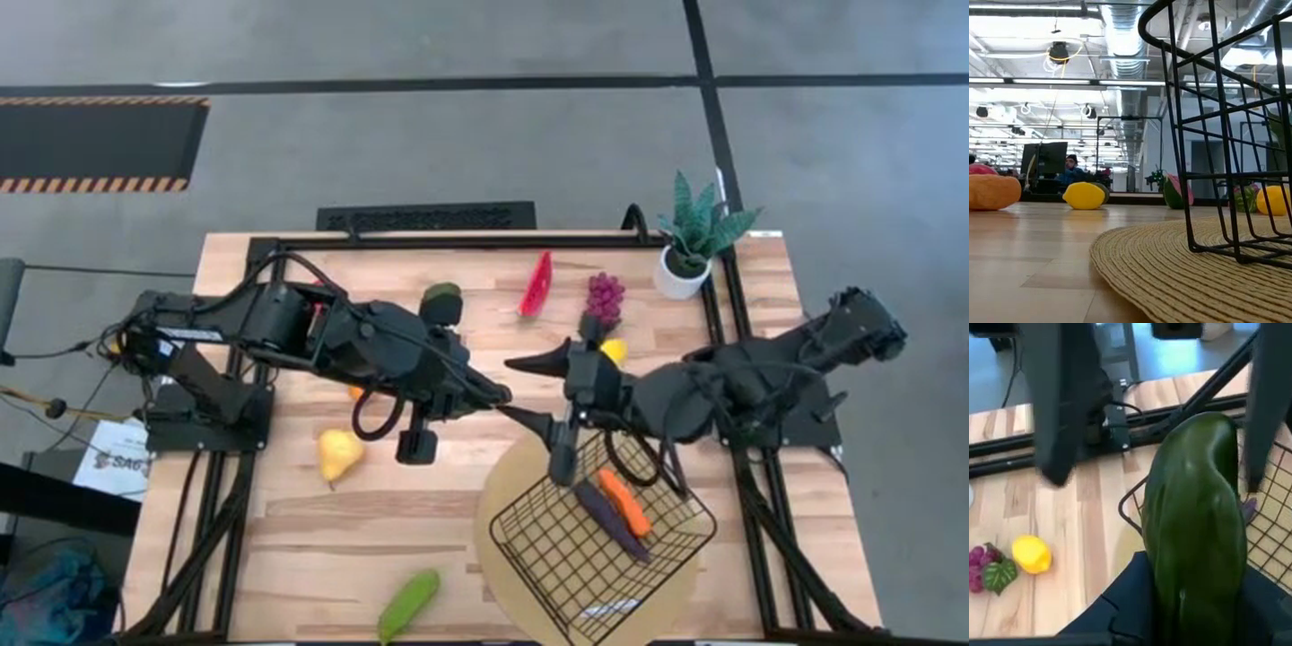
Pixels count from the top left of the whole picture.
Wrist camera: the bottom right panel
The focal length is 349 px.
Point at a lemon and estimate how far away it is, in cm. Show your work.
Pixel: (1032, 554)
Edge pixels: (1012, 554), (1052, 554)
Size in pixels = 1052 - 1012 = 40 px
Physical size ≈ 5.8 cm
Distance from the camera = focal length · physical size / size in pixels = 349 · 5.8 / 40 = 50.6 cm
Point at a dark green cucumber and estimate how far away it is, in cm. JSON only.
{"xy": [1195, 516], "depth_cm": 7.8}
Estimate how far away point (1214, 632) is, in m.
0.082
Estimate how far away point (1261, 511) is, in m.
0.560
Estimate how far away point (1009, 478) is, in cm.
66.6
